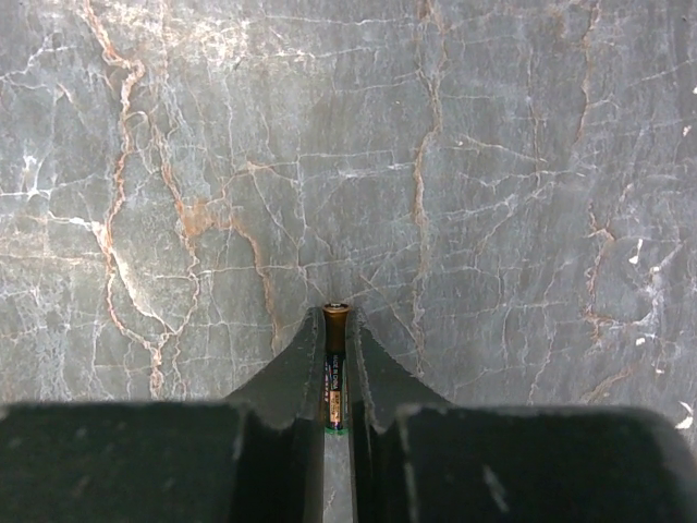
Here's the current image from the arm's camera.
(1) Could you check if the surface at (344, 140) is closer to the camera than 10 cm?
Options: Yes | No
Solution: No
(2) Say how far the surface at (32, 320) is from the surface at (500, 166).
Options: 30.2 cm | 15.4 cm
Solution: 15.4 cm
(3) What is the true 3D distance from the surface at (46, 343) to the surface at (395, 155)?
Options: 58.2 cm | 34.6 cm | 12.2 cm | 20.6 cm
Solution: 12.2 cm
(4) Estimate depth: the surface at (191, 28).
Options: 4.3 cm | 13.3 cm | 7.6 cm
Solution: 13.3 cm
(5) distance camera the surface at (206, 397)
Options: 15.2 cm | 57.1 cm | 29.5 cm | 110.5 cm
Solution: 15.2 cm
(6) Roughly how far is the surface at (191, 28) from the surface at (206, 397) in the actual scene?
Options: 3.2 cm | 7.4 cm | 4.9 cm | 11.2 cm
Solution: 11.2 cm
